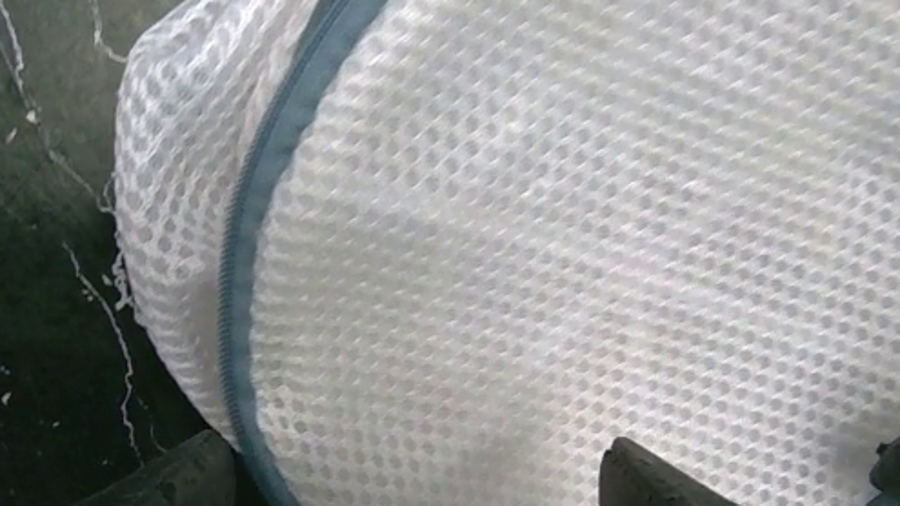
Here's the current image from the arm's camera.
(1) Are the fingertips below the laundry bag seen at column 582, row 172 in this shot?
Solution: Yes.
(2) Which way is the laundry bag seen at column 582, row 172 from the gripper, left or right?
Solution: Right.
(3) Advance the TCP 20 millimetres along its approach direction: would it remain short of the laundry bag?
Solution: Yes.
